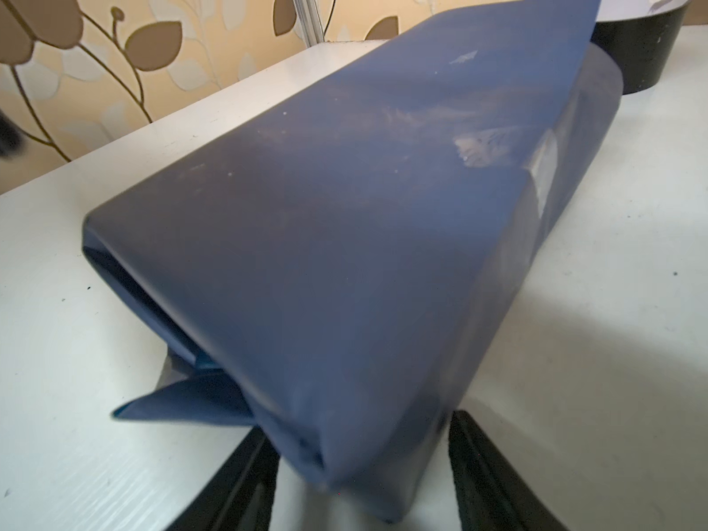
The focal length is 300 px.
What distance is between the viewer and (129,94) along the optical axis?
1.735ft

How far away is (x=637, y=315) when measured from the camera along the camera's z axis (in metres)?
0.117

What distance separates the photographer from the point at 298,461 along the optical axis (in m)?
0.064

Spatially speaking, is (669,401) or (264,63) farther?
(264,63)

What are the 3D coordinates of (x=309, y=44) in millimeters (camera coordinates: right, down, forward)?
(-105, -496, 702)

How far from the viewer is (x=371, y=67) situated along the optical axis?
170 mm

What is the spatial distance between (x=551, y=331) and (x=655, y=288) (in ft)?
0.163

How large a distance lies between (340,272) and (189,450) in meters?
0.104

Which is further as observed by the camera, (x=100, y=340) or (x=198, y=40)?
(x=198, y=40)

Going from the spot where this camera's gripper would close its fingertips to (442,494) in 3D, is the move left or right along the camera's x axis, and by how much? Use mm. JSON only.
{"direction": "right", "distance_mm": 26}

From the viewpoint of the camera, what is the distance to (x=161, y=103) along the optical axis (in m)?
0.562

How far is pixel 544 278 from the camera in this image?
5.44 inches

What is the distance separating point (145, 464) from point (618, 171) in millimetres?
281

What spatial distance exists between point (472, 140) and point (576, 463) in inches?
4.19

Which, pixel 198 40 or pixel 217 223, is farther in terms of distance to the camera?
pixel 198 40

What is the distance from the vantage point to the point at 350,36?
0.638m

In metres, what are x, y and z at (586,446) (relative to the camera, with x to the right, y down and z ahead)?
(0.076, 0.055, 0.095)

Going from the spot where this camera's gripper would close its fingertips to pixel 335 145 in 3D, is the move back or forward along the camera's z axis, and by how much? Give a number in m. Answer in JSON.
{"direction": "forward", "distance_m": 0.024}

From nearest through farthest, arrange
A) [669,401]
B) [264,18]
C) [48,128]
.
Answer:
[669,401]
[48,128]
[264,18]

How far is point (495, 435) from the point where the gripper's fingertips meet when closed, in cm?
4.9

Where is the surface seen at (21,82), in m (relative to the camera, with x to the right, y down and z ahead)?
(-0.483, -0.250, 0.445)

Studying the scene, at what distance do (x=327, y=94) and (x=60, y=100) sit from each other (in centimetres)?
57.1

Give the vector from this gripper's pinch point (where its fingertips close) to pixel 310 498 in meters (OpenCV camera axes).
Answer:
(-0.017, 0.027, 0.009)

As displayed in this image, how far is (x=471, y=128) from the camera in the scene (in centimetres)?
11.1

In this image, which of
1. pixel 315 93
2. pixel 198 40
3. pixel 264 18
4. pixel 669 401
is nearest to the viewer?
pixel 669 401

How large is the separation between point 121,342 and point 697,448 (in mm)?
254

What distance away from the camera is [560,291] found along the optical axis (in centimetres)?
13.2
